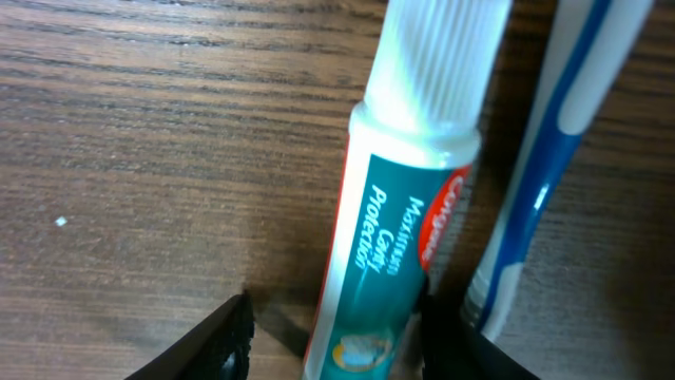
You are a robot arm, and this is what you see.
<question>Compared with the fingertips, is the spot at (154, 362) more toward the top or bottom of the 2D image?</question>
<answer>Bottom.</answer>
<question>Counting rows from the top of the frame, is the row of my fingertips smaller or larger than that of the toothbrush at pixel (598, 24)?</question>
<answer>Larger.</answer>
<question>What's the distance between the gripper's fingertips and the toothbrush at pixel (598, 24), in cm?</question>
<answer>8.4 centimeters.</answer>
